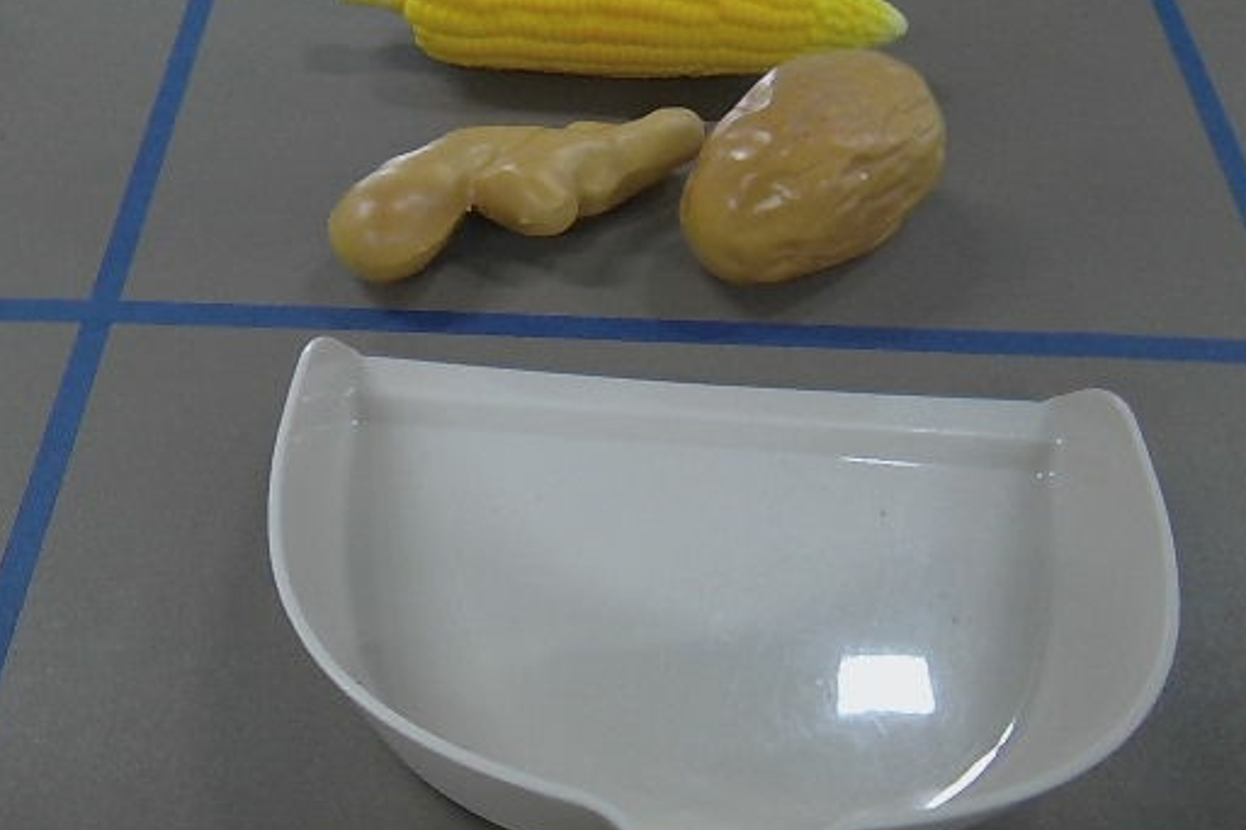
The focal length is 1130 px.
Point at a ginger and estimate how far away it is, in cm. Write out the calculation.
Position in the image: (533, 178)
Edge pixels: (330, 232), (702, 126)
Size in the image = sqrt((702 - 330)^2 + (232 - 126)^2) = 387 px
Physical size: about 13.2 cm
Depth = focal length * physical size / size in the image = 1130 * 13.2 / 387 = 38.5 cm
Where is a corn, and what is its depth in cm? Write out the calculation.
Position in the image: (586, 20)
Edge pixels: (409, 21), (904, 21)
Size in the image = 904 - 409 = 495 px
Physical size: about 18.1 cm
Depth = focal length * physical size / size in the image = 1130 * 18.1 / 495 = 41.3 cm
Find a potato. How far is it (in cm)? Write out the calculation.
Position in the image: (829, 149)
Edge pixels: (716, 273), (910, 68)
Size in the image = sqrt((910 - 716)^2 + (273 - 68)^2) = 282 px
Physical size: about 8.7 cm
Depth = focal length * physical size / size in the image = 1130 * 8.7 / 282 = 34.9 cm
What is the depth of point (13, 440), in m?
0.35
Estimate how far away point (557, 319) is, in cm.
37.3
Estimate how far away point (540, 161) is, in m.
0.37
